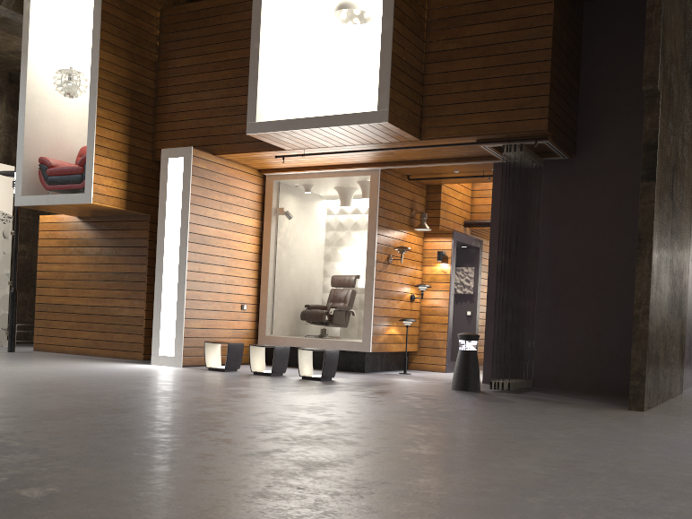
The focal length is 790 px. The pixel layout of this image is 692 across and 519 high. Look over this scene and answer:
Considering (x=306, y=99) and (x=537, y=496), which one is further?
(x=306, y=99)

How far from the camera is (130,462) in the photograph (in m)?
3.92

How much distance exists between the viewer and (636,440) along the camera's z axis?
18.7 feet

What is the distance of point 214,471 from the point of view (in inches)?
150

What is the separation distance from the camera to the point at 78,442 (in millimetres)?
4446

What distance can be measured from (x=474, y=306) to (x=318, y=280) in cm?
279

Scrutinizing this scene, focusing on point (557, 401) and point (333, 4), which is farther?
point (333, 4)

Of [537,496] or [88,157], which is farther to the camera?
[88,157]

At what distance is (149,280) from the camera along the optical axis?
1215 cm

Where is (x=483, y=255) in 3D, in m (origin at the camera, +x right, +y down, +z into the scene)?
(2.72, -0.07, 15.74)

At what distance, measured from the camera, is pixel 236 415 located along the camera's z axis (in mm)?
6005

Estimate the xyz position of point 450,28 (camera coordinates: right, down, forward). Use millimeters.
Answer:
(1286, -2833, 10045)

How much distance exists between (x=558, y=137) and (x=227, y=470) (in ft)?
23.4

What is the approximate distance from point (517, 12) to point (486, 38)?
17.8 inches

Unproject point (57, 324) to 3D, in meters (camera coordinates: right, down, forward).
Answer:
(-4.72, 1.06, 12.96)

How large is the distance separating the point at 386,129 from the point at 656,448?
17.6 ft

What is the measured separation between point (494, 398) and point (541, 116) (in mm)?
3308

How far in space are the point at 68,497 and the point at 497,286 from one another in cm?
721

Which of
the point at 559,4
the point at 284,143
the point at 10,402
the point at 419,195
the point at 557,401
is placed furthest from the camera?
the point at 419,195

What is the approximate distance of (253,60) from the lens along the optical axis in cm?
1028

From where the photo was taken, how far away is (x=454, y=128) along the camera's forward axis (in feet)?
32.3

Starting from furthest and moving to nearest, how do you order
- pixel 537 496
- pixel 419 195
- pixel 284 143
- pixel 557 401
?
pixel 419 195 → pixel 284 143 → pixel 557 401 → pixel 537 496

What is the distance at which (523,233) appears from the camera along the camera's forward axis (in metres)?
9.77
